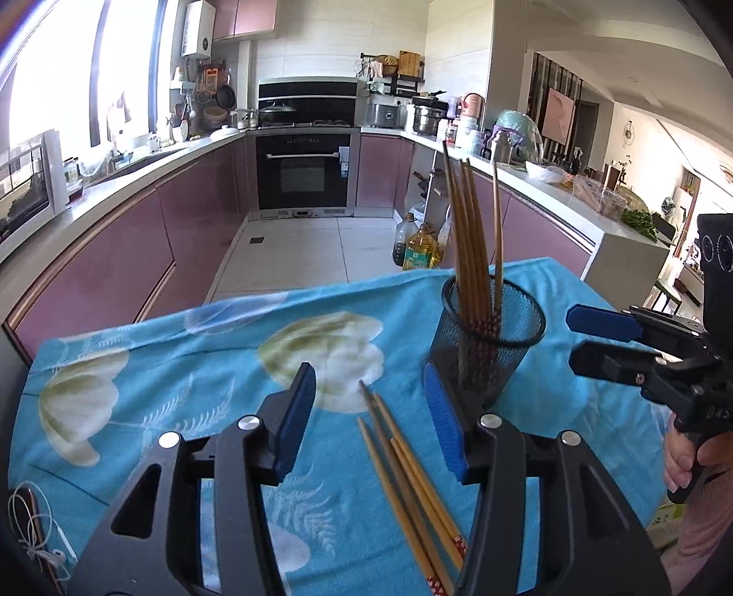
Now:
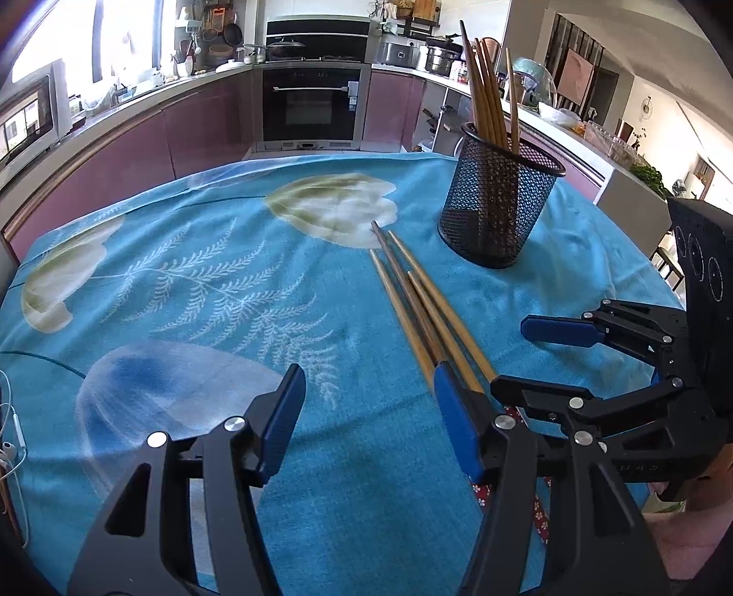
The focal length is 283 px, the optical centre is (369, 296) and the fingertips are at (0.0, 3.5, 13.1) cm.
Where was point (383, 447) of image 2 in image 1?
[371, 580]
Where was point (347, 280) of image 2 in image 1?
[338, 449]
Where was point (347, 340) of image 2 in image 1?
[341, 505]
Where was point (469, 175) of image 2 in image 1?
[452, 329]
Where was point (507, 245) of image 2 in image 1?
[487, 395]
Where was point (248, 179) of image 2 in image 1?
[240, 326]
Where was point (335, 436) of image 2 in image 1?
[336, 574]
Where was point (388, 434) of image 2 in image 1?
[375, 571]
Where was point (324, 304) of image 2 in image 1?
[320, 474]
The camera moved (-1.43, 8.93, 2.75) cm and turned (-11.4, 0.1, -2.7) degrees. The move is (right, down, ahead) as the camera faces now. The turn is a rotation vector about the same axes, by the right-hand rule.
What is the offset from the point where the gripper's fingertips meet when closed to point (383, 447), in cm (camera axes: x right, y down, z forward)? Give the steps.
In image 1: (371, 580)
Lens distortion: too large to triangulate
Depth by eye ≈ 12.2 cm
Right of the camera ≈ 0.7 cm
Down from the camera ≈ 7.3 cm
Offset = (right, down, depth) - fingertips = (0.7, 7.3, 12.2) - (0.0, 3.5, 13.1) = (0.7, 3.8, -0.9) cm
Between the fingers? no
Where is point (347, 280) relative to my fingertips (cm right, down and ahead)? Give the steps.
In image 1: (338, 449)
Lens distortion: too large to triangulate
Depth by eye ≈ 19.1 cm
Right of the camera = (x - centre x) * depth / focal length = (347 - 369) * 19.1 / 283 = -1.5 cm
Down from the camera = (y - centre y) * depth / focal length = (280 - 296) * 19.1 / 283 = -1.1 cm
Offset = (right, down, depth) - fingertips = (-1.5, -1.1, 19.1) - (0.0, 3.5, 13.1) = (-1.5, -4.6, 6.0) cm
Between the fingers? no
